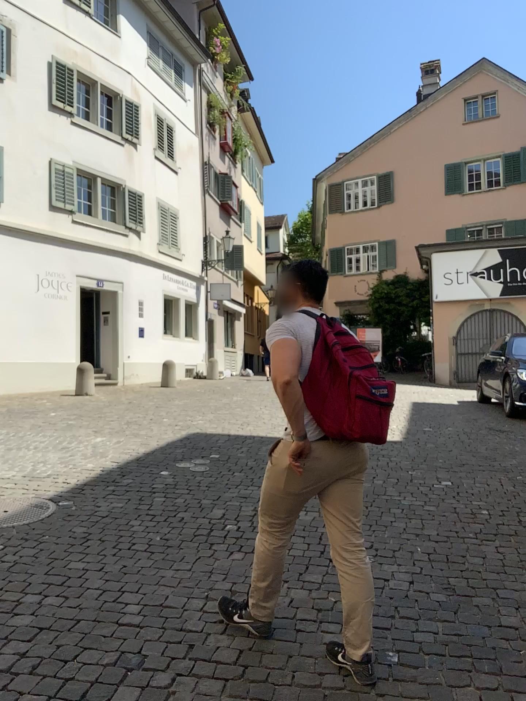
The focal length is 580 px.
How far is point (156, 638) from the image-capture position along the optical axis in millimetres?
2670

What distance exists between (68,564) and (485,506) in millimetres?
3033

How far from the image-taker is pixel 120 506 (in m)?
4.51

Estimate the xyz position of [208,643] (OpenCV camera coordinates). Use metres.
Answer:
(-0.25, 1.32, 2.62)

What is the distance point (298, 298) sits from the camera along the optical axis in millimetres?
2473

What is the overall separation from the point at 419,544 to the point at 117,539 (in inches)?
77.3

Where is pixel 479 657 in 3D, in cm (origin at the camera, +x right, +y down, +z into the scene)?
(92, 132, 250)

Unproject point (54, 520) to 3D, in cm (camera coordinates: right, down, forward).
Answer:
(-151, 124, 421)

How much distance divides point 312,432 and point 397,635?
1.12 metres

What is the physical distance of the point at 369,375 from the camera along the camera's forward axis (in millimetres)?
2355

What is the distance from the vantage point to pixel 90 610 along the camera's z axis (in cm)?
292

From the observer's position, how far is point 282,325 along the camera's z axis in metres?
2.42

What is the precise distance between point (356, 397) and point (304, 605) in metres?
1.33

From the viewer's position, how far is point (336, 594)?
10.3 ft

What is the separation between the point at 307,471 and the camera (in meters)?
2.39

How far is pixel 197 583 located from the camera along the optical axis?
3.22m
